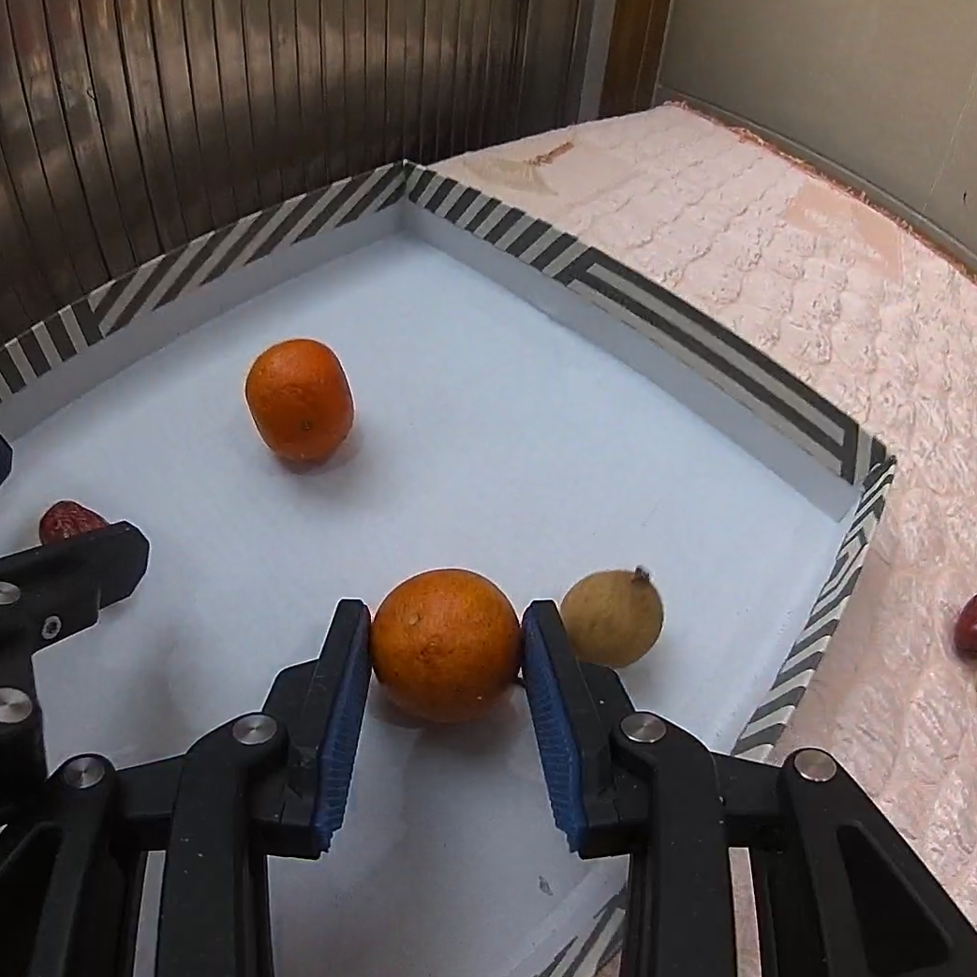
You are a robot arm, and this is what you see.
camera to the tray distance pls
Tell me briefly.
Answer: 181 mm or so.
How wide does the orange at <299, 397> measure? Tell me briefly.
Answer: I'd put it at 27 mm.
